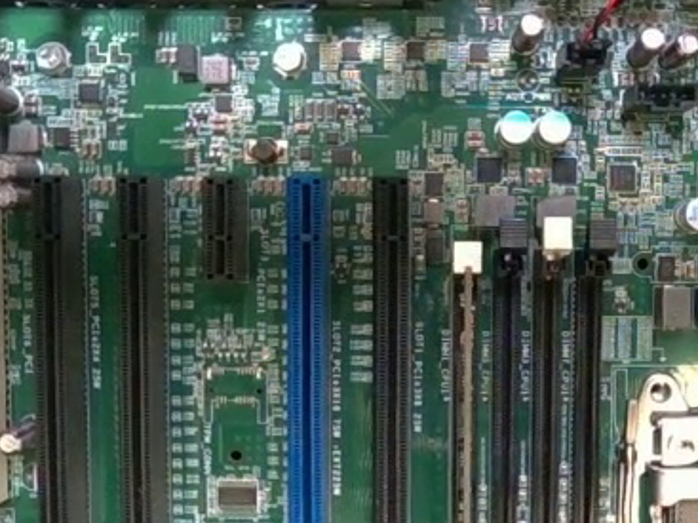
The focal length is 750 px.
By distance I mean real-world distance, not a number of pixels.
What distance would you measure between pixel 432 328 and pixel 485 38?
7.4 centimetres

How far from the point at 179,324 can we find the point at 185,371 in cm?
1.2

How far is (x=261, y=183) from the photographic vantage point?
19.3 cm

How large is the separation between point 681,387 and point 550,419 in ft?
0.115

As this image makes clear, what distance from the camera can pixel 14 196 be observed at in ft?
0.615

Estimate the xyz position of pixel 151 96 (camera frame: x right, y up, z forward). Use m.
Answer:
(-0.049, 0.041, 0.195)

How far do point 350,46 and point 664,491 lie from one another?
0.447ft

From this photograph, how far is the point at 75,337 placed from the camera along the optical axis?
0.635ft

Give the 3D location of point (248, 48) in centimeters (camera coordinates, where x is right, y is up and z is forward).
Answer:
(-2.5, 5.3, 19.3)

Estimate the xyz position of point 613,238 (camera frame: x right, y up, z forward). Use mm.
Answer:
(60, 5, 165)

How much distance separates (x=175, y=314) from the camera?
0.640ft

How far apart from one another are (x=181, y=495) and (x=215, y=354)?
0.123ft

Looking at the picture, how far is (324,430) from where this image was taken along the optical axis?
0.184 metres

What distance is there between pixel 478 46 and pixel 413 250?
5.3cm

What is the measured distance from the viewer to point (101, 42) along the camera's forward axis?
0.197 m

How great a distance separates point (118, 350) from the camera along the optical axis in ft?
0.639

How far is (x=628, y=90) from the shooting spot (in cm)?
17.9

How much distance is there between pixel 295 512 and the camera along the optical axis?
182 mm
